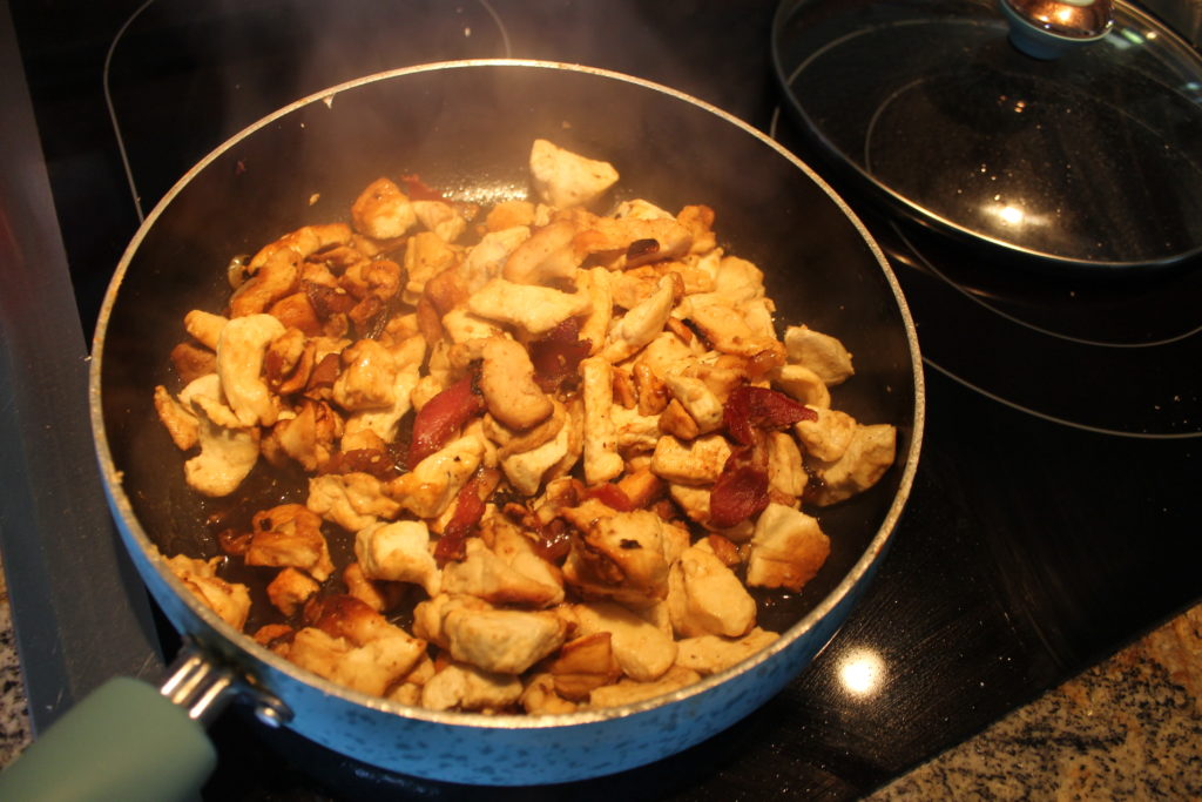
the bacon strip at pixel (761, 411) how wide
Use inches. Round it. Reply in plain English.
Side to side, the width of the bacon strip at pixel (761, 411) is about 1 inch.
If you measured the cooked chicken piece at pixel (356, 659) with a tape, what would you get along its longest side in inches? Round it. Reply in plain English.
Measured end to end, the cooked chicken piece at pixel (356, 659) is approximately 2 inches.
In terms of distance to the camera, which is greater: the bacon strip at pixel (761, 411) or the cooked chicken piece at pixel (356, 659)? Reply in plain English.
Comparing the bacon strip at pixel (761, 411) with the cooked chicken piece at pixel (356, 659), the object at greater depth is the bacon strip.
